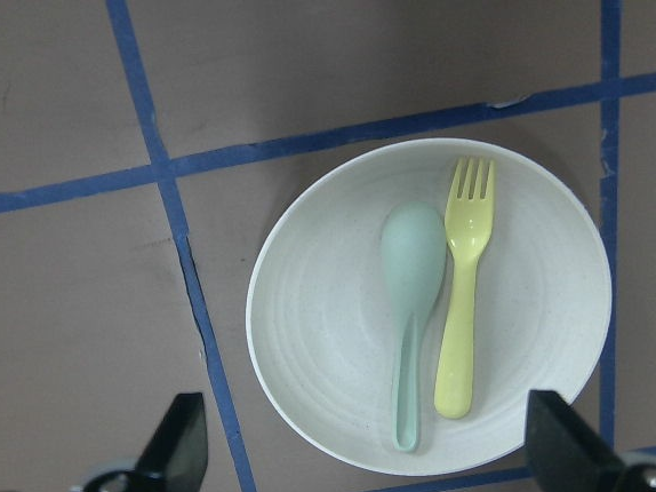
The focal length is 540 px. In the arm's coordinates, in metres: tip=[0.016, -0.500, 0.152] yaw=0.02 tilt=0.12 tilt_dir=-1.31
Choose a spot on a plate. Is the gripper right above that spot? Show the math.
Plate: at (321, 342)
Spot straight below the gripper: (344, 254)
Offset right in the picture ≈ -0.014 m
Offset up in the picture ≈ -0.053 m
Picture right, in the arm's axes = (cos(yaw), sin(yaw)) = (cos(0.02), sin(0.02)) = (1.000, 0.020)
Picture up, in the arm's axes = (-sin(yaw), cos(yaw)) = (-0.020, 1.000)
Move = offset right × picture right + offset up × picture up = -0.014 × (1.000, 0.020) + (-0.053) × (-0.020, 1.000) = (-0.013, -0.053) m
Target = tip + move = (0.016, -0.500) + (-0.013, -0.053) = (0.003, -0.553) m
Distance to move = √((-0.013)² + (-0.053)²) = 0.055 m
Lined up (within 0.02 m)? 0.055 ≥ 0.02, so no
